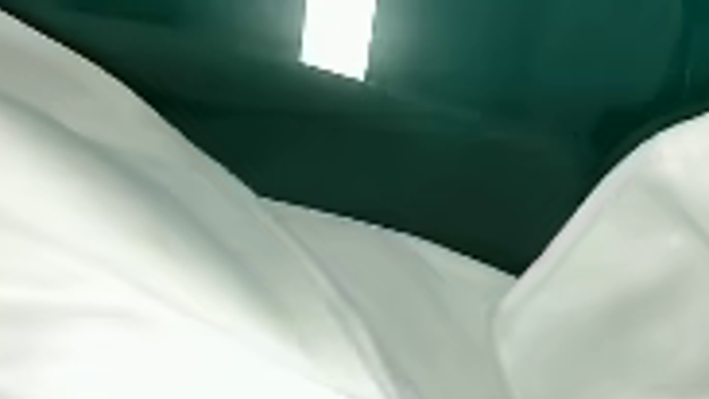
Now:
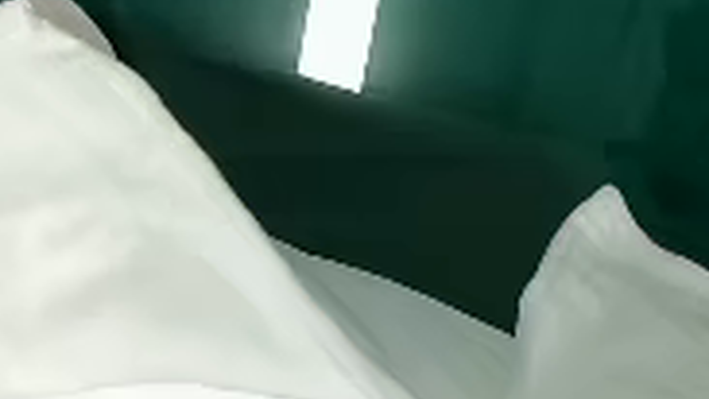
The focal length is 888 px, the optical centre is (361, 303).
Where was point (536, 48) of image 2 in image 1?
[484, 123]
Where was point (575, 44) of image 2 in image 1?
[530, 118]
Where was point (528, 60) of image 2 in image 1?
[476, 137]
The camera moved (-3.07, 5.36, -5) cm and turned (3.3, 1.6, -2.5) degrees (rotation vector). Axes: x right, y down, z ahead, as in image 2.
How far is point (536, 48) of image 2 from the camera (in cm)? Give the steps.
In image 1: (484, 123)
Lens distortion: small
Corrected for the turn = (484, 123) rotated by (-3.3, -1.6, 2.5) degrees = (464, 181)
Parallax in y = 181 - 48 = 133 px
Pixels from centre = 181 - 303 = -122 px
Depth = (focal length * move down - pixels from centre * move ahead) / parallax = (888 * 5.36 - (-122) * (-5)) / 133 = (4759.68 - 610) / 133 = 4149.68 / 133 = 31.2 cm
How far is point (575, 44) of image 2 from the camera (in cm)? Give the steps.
In image 1: (530, 118)
Lens distortion: small
Corrected for the turn = (530, 118) rotated by (-3.3, -1.6, 2.5) degrees = (510, 178)
Parallax in y = 178 - 44 = 134 px
Pixels from centre = 178 - 303 = -125 px
Depth = (focal length * move down - pixels from centre * move ahead) / parallax = (888 * 5.36 - (-125) * (-5)) / 134 = (4759.68 - 625) / 134 = 4134.68 / 134 = 30.9 cm
